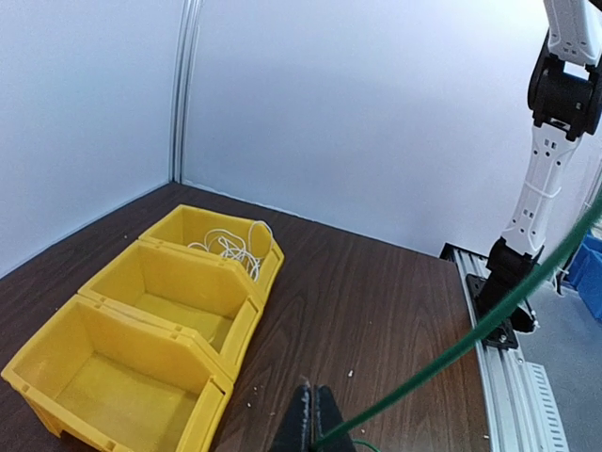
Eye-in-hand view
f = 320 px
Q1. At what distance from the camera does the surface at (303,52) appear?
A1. 594 millimeters

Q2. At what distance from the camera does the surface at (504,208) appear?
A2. 616 millimeters

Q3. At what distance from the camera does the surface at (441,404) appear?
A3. 317 millimeters

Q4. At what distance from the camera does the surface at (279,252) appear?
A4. 473 millimeters

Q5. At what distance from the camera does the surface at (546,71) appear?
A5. 276 millimeters

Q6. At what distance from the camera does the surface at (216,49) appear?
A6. 632 millimeters

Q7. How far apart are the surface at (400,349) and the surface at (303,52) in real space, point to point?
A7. 591 millimeters

